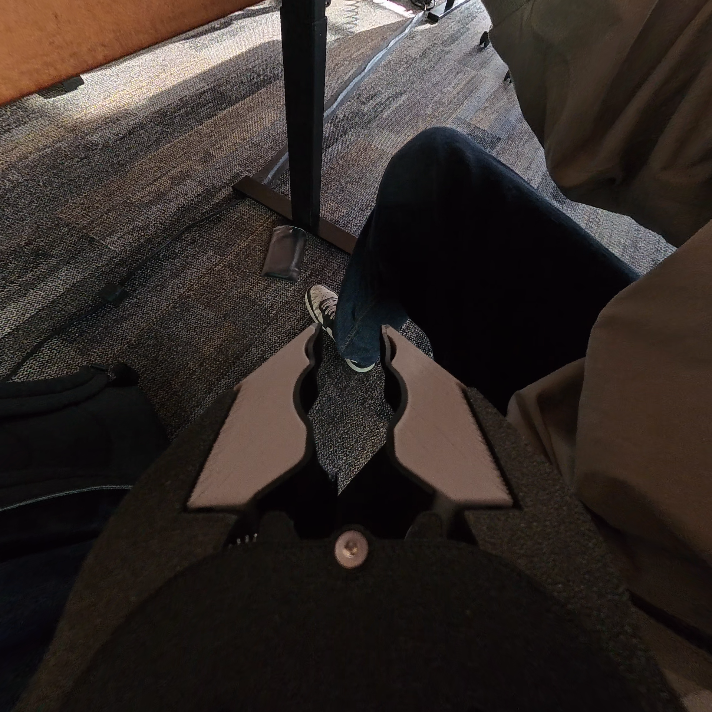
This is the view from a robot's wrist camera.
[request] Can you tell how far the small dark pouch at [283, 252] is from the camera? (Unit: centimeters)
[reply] Its depth is about 96.2 cm.
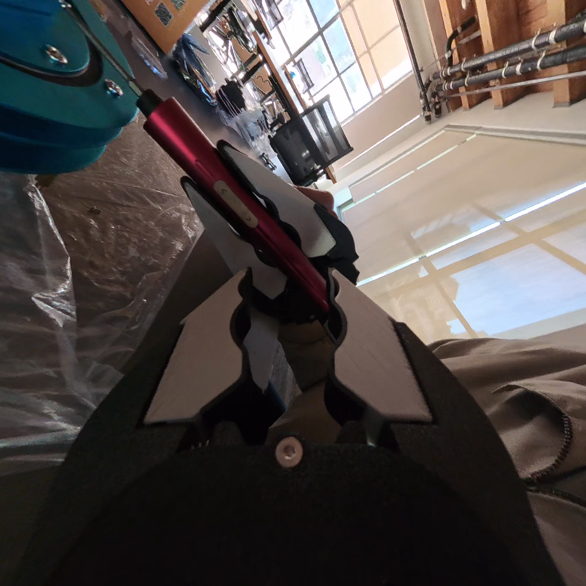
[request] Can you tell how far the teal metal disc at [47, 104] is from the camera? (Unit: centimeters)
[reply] Its depth is about 7.8 cm.
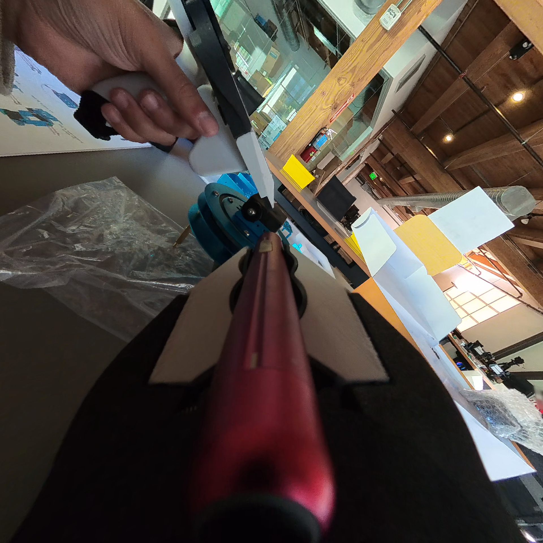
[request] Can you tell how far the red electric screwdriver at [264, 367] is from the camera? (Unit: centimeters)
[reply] Its depth is about 4.9 cm.
